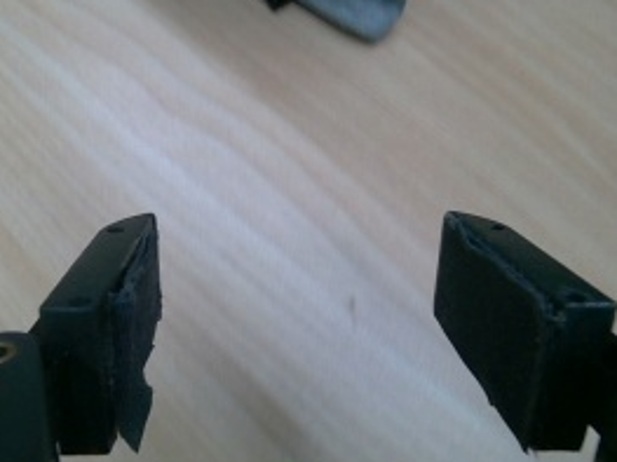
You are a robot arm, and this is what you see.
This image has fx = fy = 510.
Of the pair pixel column 470, row 446 and pixel column 369, row 125, the one farther out is pixel column 369, row 125.
The distance separating pixel column 430, row 50 and pixel column 59, row 245 is roughly 17.5 cm.
The z-distance from the camera to pixel column 66, row 261 is 15.1 cm.
The estimated depth of pixel column 212, row 186 from the camera is 17.5 cm.
The estimated depth of pixel column 430, row 50 from the camera is 23.0 cm.
The distance separating pixel column 470, row 446 and pixel column 66, row 261 is roughly 13.5 cm.
Seen from the camera, pixel column 59, row 34 lies further off than pixel column 59, row 245 by about 3.3 cm.
